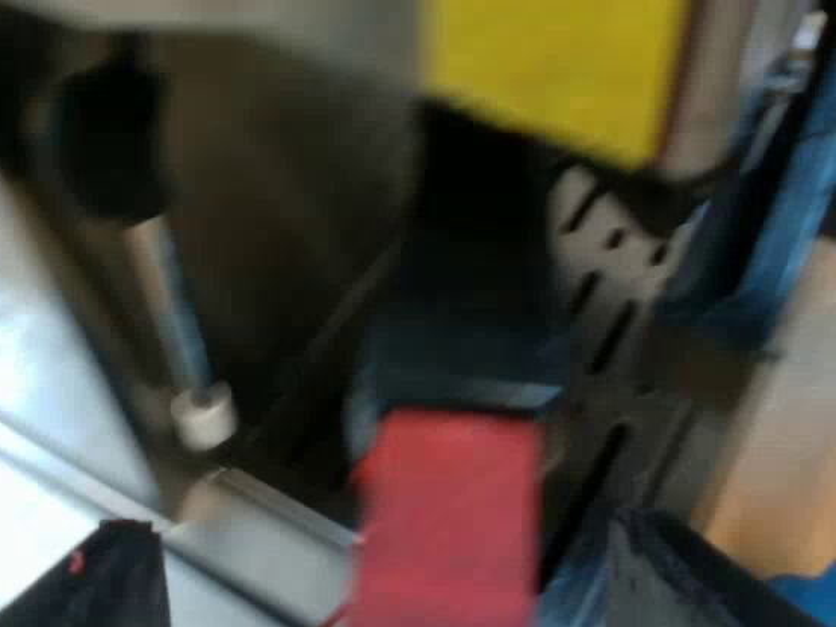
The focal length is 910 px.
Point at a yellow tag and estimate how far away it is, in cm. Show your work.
Pixel: (579, 74)
Edges: (428, 83), (674, 83)
Apparent size = 674 - 428 = 246 px
True size ≈ 2.7 cm
Distance from the camera = focal length · true size / apparent size = 910 · 2.7 / 246 = 10.0 cm
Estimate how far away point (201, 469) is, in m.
0.269
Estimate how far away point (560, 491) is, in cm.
26.5
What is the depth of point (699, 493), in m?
0.270
